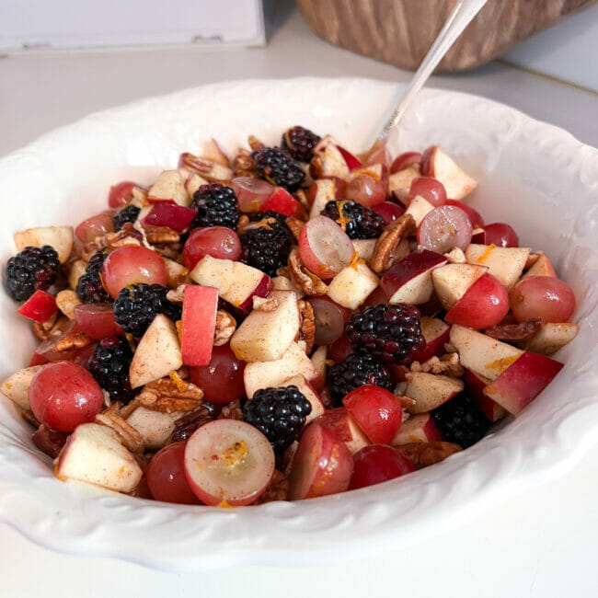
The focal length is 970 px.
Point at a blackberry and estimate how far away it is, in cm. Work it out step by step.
Position in the image: (386, 332)
Edge pixels: (345, 328), (423, 338)
Size in pixels = sqrt((423 - 345)**2 + (338 - 328)**2) = 79 px
Physical size ~ 2.2 cm
Depth = focal length * physical size / size in pixels = 970 * 2.2 / 79 = 27.0 cm
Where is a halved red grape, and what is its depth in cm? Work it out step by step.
Position in the image: (542, 299)
Edge pixels: (509, 297), (574, 301)
Size in pixels = sqrt((574 - 509)**2 + (301 - 297)**2) = 65 px
Physical size ~ 1.9 cm
Depth = focal length * physical size / size in pixels = 970 * 1.9 / 65 = 28.4 cm
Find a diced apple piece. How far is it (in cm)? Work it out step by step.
Position in the image: (97, 459)
Edge pixels: (64, 445), (140, 477)
Size in pixels = sqrt((140 - 64)**2 + (477 - 445)**2) = 82 px
Physical size ~ 2.1 cm
Depth = focal length * physical size / size in pixels = 970 * 2.1 / 82 = 24.8 cm
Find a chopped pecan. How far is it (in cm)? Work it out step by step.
Position in the image: (427, 453)
Edge pixels: (399, 454), (462, 449)
Size in pixels = sqrt((462 - 399)**2 + (454 - 449)**2) = 63 px
Physical size ~ 1.7 cm
Depth = focal length * physical size / size in pixels = 970 * 1.7 / 63 = 26.2 cm
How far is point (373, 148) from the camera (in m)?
0.370
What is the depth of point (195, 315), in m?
0.271
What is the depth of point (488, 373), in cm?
27.5
